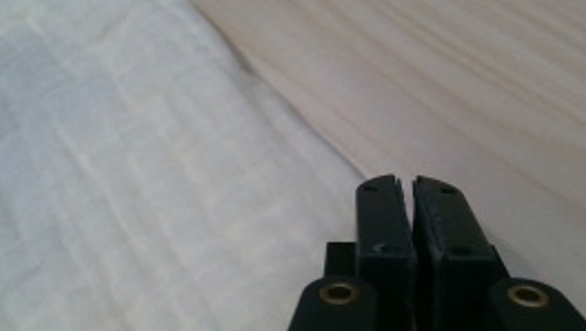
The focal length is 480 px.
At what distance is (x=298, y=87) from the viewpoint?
144 millimetres

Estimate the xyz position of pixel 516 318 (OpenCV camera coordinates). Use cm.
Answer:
(2.9, 2.0, 5.9)

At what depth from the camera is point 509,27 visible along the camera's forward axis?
5.71 inches

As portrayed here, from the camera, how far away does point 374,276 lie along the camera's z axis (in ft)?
0.237

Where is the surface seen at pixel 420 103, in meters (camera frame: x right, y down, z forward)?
(0.037, -0.018, 0.135)

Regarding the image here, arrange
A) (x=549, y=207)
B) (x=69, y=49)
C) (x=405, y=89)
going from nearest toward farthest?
(x=549, y=207), (x=405, y=89), (x=69, y=49)

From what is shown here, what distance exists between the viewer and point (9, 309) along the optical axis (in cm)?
12.1

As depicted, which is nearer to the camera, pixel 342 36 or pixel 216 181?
pixel 216 181

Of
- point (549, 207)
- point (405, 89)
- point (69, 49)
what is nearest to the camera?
point (549, 207)

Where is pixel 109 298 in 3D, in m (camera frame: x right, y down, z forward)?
(-0.042, 0.031, 0.118)

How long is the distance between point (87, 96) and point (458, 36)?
11.4 cm

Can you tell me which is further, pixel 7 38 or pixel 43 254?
pixel 7 38

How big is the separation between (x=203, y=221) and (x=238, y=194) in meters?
0.011

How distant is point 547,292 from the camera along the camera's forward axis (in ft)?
0.210

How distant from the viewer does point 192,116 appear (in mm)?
144

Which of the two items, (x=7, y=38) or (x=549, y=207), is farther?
(x=7, y=38)

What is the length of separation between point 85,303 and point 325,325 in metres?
0.078

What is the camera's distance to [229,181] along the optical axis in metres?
0.131

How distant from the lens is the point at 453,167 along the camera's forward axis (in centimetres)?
12.3

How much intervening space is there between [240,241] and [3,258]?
0.059m

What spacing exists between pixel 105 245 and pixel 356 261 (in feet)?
0.250

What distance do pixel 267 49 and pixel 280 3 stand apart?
21 mm

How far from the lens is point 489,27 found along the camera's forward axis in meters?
0.146
